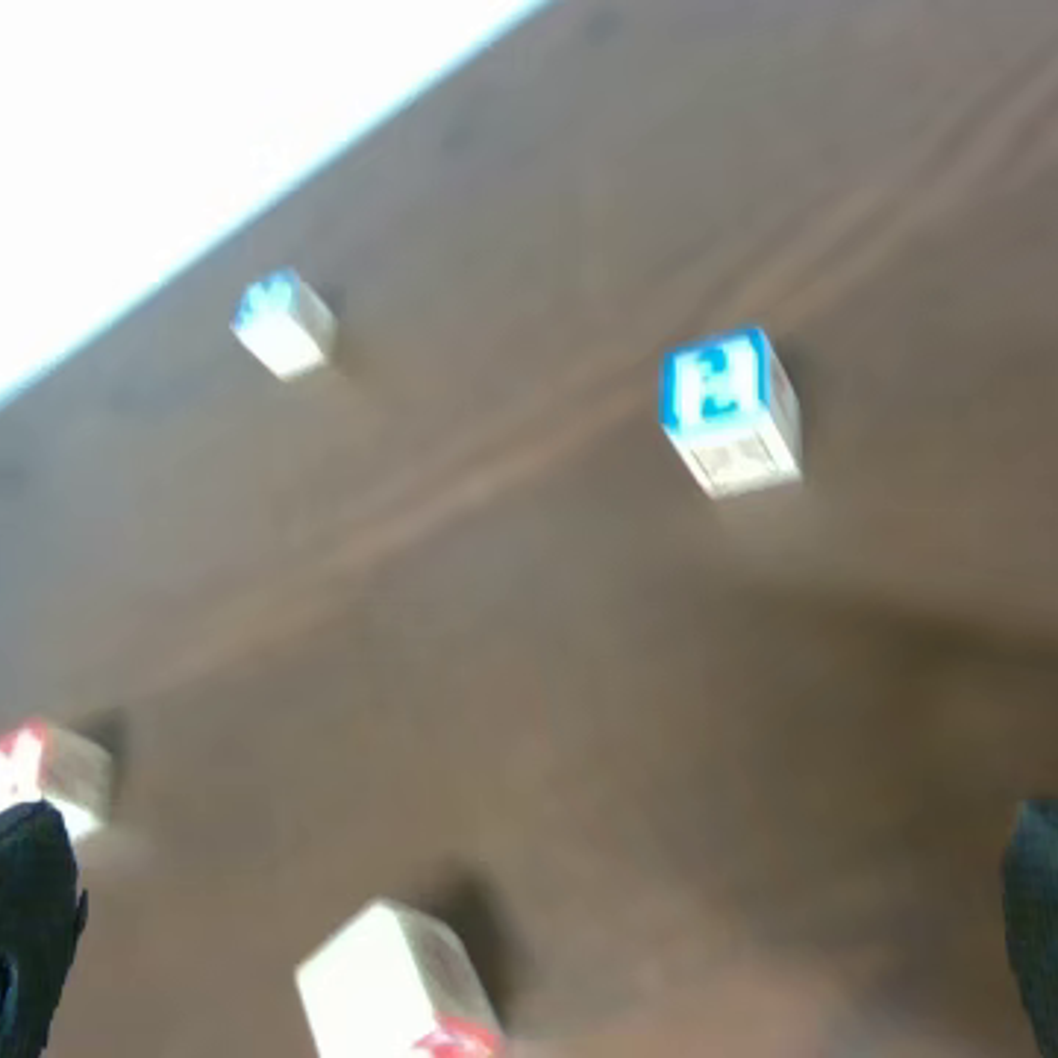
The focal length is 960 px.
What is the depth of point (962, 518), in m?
0.235
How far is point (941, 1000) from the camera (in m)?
0.183
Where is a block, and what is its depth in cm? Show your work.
Position in the image: (727, 395)
Edges: (711, 339), (748, 488)
Size in pixels = √((748 - 711)² + (488 - 339)²) = 154 px
Actual size ≈ 4.3 cm
Depth = focal length × actual size / size in pixels = 960 × 4.3 / 154 = 26.8 cm
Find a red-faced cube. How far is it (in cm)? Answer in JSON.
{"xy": [48, 765], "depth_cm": 33.5}
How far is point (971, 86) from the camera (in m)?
0.318
